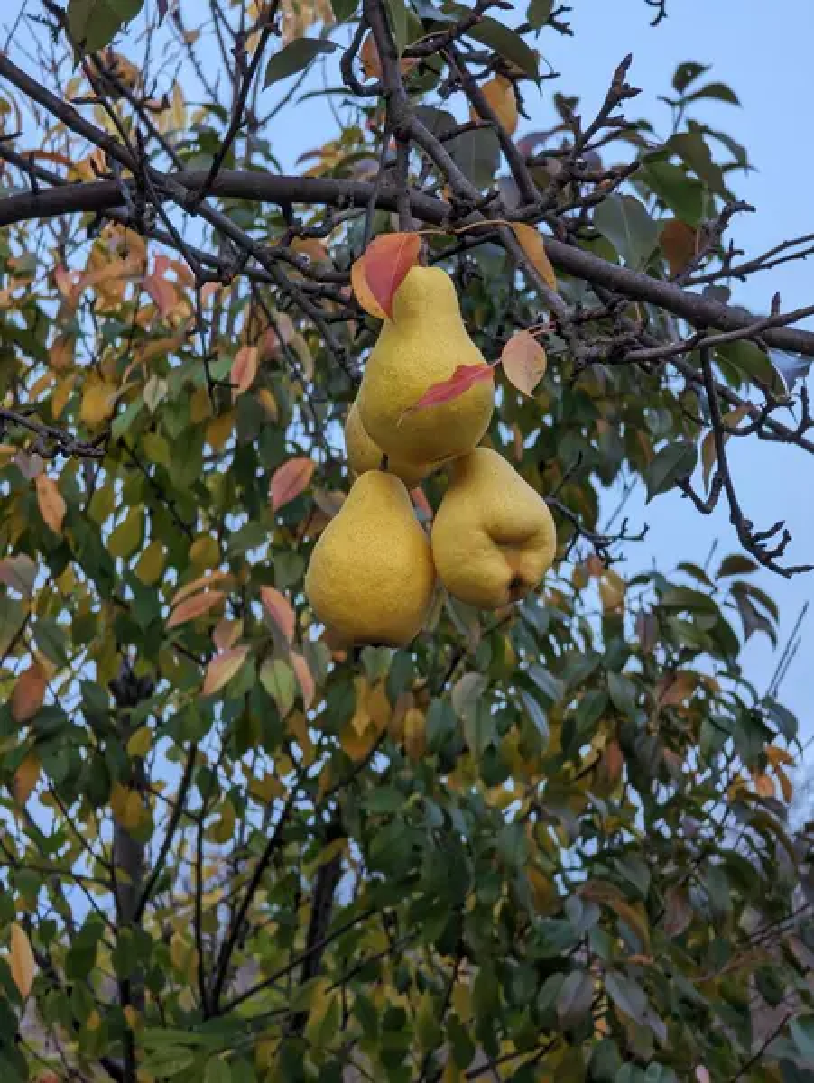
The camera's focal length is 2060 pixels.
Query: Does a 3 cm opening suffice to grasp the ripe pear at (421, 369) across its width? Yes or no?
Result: No
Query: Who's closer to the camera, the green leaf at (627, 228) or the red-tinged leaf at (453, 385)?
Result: The red-tinged leaf
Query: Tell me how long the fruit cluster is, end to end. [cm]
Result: 19.3 cm
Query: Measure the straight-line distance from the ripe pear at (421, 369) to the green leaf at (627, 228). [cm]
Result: 30.3 cm
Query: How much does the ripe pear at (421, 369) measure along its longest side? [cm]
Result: 9.7 cm
